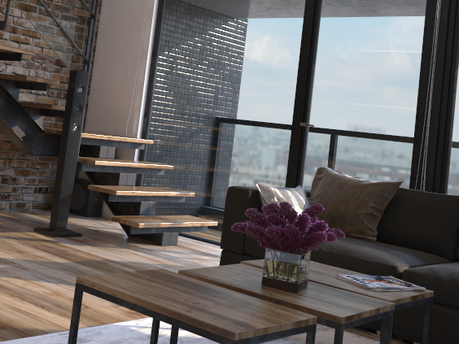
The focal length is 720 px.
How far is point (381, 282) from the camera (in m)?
2.823
